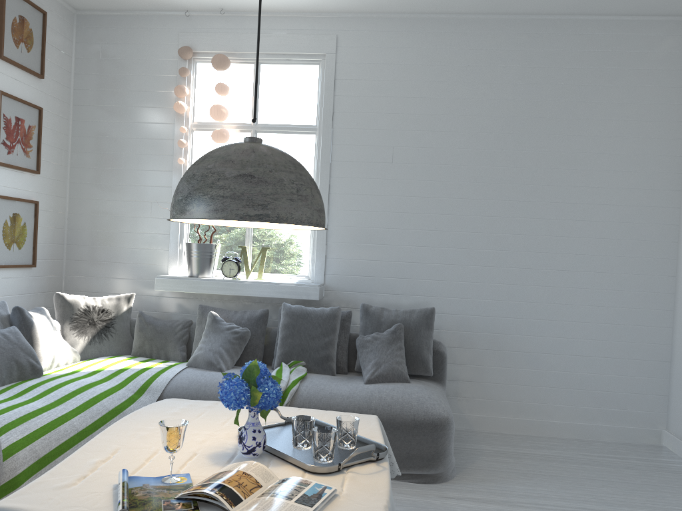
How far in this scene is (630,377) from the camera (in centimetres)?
514

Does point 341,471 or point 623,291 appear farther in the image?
point 623,291

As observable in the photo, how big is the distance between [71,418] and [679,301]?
15.5 ft

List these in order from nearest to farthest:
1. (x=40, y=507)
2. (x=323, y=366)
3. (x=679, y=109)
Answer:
(x=40, y=507) < (x=323, y=366) < (x=679, y=109)

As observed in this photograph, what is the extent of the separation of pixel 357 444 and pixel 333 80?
3.81m

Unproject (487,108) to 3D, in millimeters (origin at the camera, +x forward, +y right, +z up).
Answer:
(5235, 1302, 1403)

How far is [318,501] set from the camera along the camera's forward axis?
5.95ft

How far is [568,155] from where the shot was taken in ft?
17.0

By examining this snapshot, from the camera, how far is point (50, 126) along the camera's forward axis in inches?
210

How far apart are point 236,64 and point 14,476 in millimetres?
4023

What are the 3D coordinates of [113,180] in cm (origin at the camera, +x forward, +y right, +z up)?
(560, -216, 81)

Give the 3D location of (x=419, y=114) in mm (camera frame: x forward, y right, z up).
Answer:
(5297, 708, 1366)

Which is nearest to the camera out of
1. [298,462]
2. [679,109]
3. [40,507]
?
[40,507]

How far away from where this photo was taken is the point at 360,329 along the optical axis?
492 centimetres

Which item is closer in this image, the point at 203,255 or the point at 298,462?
the point at 298,462

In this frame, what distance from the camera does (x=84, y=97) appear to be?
5616 millimetres

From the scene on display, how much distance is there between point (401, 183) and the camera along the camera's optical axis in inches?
209

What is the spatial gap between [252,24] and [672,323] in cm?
459

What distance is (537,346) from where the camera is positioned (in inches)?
205

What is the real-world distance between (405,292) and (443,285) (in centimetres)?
34

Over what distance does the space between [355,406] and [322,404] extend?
0.76ft

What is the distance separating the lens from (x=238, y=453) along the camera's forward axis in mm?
2270

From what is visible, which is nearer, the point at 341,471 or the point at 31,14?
the point at 341,471
